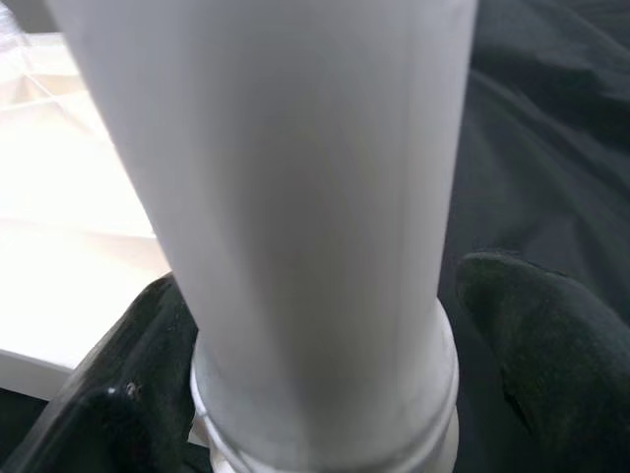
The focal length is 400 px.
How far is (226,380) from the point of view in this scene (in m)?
0.065

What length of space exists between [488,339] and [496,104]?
0.251m

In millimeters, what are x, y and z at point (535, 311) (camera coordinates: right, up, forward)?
(39, -14, 69)

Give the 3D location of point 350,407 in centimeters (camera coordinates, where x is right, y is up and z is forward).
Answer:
(0.5, -2.6, 5.7)

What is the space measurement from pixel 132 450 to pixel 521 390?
64mm

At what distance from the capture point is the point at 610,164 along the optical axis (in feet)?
0.692

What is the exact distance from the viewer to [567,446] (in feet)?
0.198

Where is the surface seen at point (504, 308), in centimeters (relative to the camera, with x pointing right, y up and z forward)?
(3.7, -1.5, 7.7)

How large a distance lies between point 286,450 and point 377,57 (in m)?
0.057

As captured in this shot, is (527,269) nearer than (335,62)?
No

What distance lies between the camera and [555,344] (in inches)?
2.52

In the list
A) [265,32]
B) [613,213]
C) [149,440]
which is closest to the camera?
[265,32]

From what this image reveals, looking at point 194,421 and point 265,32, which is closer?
point 265,32

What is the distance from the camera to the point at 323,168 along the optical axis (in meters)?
0.046

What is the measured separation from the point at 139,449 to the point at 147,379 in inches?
0.40

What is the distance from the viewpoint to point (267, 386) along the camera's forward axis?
60mm

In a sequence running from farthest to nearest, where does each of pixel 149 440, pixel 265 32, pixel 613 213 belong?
pixel 613 213
pixel 149 440
pixel 265 32

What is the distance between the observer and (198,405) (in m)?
0.069

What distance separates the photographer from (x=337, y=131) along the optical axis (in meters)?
0.045

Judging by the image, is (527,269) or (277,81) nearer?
(277,81)

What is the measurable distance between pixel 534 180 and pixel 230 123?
0.688 feet

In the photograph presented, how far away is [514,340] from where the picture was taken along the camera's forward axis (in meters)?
0.072

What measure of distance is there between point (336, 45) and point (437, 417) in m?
0.060
